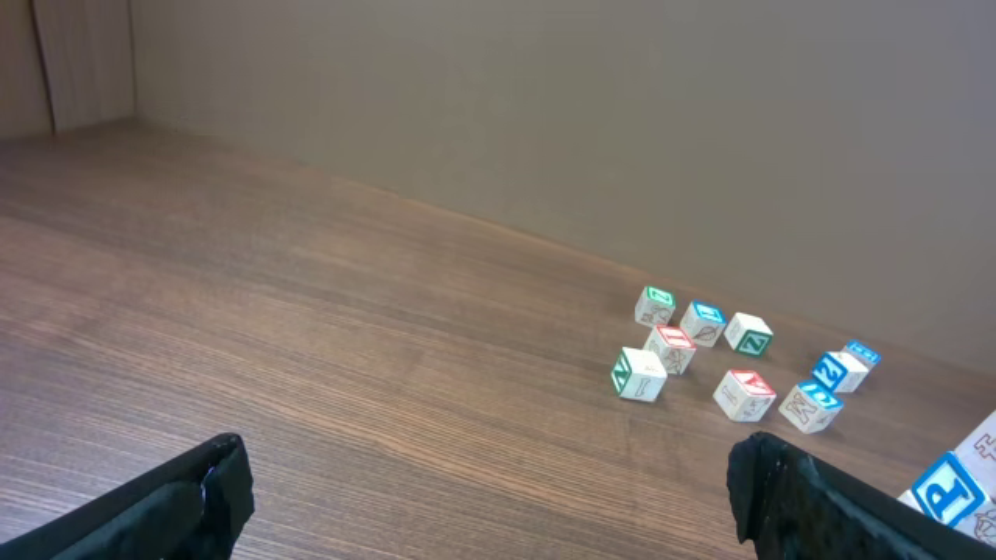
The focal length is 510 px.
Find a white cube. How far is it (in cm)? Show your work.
Position in the image: (744, 395)
Edge pixels: (726, 412), (760, 378)
Size in pixels = √((760 - 726)² + (412 - 378)²) = 48 px
Physical size ≈ 4.0 cm
Depth = focal length · physical size / size in pixels = 510 · 4.0 / 48 = 42.5 cm
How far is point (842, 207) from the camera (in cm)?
56.6
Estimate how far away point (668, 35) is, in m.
0.515
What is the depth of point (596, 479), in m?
0.320
